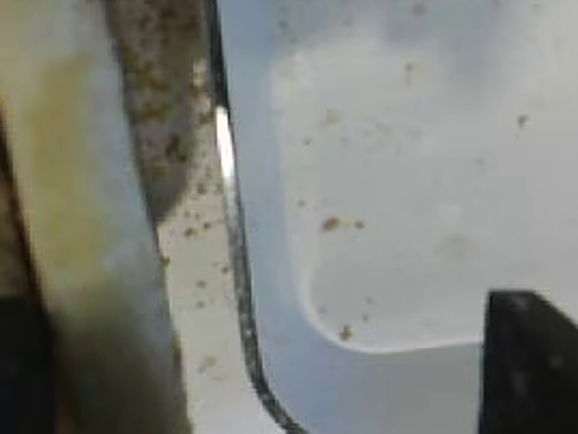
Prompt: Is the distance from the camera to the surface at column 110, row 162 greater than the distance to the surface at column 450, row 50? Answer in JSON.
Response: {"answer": false}

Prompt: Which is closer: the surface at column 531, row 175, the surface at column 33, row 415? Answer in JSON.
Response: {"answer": "surface at column 33, row 415"}

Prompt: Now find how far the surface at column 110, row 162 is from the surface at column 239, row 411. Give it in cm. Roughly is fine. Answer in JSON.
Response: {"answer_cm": 13}

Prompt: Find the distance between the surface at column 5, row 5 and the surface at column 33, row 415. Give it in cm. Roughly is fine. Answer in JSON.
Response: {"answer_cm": 4}

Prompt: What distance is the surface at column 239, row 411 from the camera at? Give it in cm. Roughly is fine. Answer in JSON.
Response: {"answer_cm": 23}

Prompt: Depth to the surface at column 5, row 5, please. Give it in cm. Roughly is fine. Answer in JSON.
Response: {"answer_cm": 11}

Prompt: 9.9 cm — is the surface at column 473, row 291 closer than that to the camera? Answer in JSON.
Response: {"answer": false}

